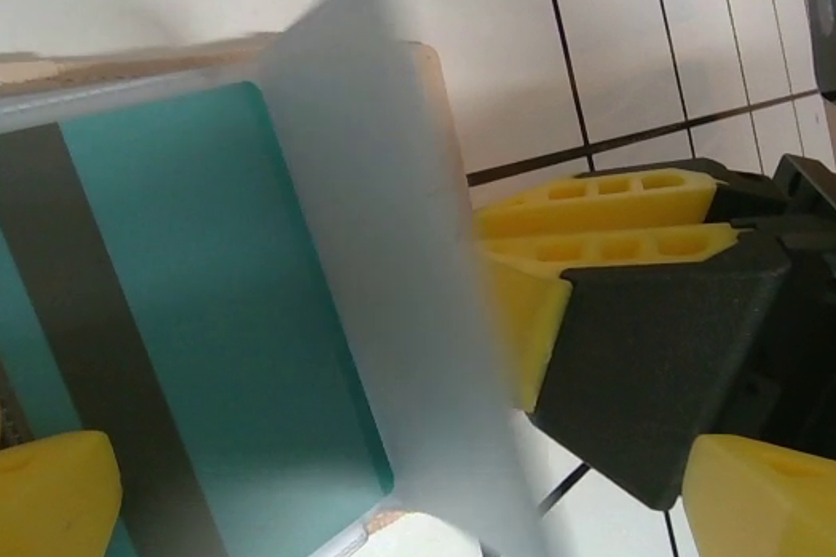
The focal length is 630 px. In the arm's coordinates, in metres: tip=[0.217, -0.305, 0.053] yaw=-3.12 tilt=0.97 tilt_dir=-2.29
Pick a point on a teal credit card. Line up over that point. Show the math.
Teal credit card: pixel (189, 326)
Spot straight below the gripper: (272, 441)
Error right in the picture ≈ -0.019 m
Error up in the picture ≈ 0.020 m
Picture right, in the arm's axes = (cos(yaw), sin(yaw)) = (cos(-3.12), sin(-3.12)) = (-1.000, -0.022)
Picture up, in the arm's axes = (-sin(yaw), cos(yaw)) = (0.022, -1.000)
Move = error right × picture right + error up × picture up = -0.019 × (-1.000, -0.022) + 0.020 × (0.022, -1.000) = (0.019, -0.020) m
Target = tip + move = (0.217, -0.305) + (0.019, -0.020) = (0.236, -0.325) m
Length of the move = √(0.019² + (-0.020)²) = 0.028 m
Lined up to begin with (within 0.02 m)? 0.028 ≥ 0.02, so no
